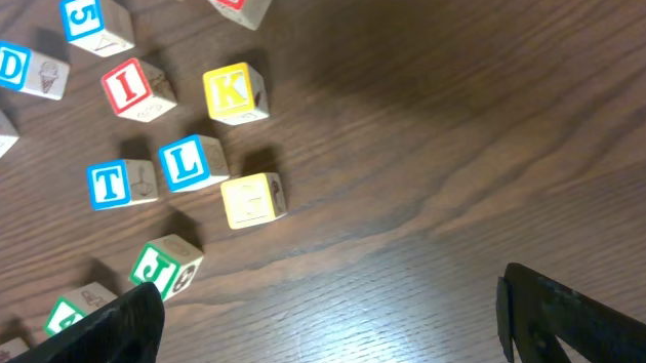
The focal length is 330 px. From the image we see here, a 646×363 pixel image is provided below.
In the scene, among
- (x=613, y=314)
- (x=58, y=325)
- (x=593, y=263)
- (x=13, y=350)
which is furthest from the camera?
(x=13, y=350)

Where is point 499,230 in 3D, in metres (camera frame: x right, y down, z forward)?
(0.113, 0.031, 0.212)

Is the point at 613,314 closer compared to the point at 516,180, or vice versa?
the point at 613,314

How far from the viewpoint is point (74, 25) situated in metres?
0.223

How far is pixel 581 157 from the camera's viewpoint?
8.01 inches

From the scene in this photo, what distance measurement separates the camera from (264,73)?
0.234 meters

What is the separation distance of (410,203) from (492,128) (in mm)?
70

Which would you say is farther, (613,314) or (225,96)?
(225,96)

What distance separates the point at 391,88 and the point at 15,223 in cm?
31.6

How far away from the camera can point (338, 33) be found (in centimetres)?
22.5

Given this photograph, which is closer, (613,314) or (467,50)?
(613,314)

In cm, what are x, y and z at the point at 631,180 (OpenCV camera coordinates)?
(18.6, 0.0, 19.9)

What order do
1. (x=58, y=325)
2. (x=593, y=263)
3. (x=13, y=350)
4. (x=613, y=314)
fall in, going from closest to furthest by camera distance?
1. (x=613, y=314)
2. (x=593, y=263)
3. (x=58, y=325)
4. (x=13, y=350)

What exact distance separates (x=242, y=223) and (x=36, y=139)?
0.199m

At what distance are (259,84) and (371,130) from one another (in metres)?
0.080

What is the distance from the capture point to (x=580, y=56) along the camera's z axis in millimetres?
202

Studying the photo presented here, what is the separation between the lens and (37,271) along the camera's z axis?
0.267 meters

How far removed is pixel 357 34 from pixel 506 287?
185 mm

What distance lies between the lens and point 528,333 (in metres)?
0.083

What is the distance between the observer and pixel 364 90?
0.223 metres

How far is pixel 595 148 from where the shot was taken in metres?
0.202

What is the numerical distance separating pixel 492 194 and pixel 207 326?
220mm

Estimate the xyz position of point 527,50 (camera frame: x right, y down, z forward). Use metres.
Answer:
(0.128, -0.082, 0.207)
